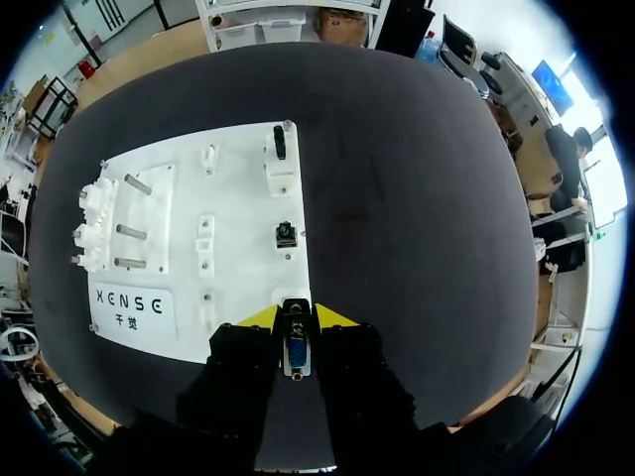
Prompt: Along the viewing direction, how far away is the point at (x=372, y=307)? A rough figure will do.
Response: 0.19 metres

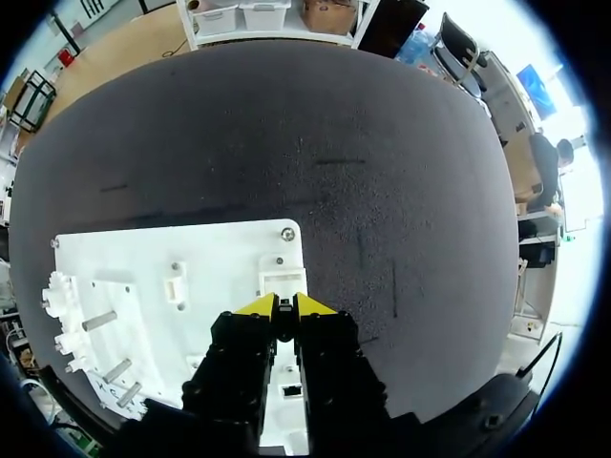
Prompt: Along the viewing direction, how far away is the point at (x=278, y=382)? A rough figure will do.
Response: 0.12 metres

